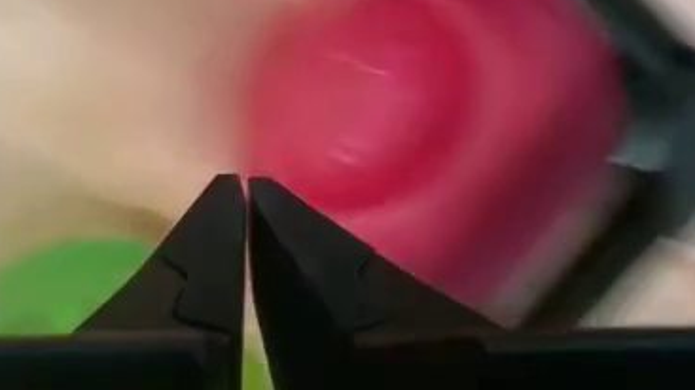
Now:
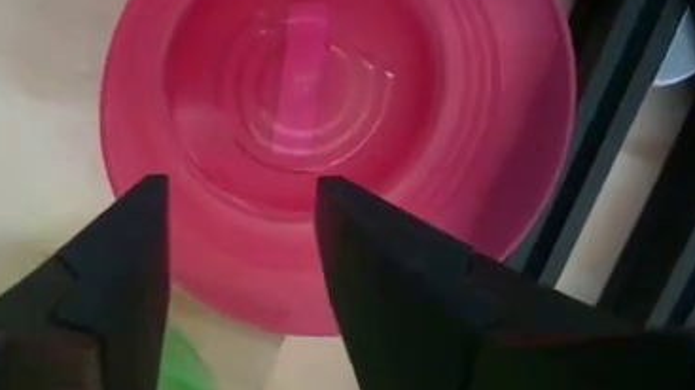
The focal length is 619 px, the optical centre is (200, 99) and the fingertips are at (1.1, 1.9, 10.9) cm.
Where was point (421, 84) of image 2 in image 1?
[454, 122]
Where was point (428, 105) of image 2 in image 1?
[455, 139]
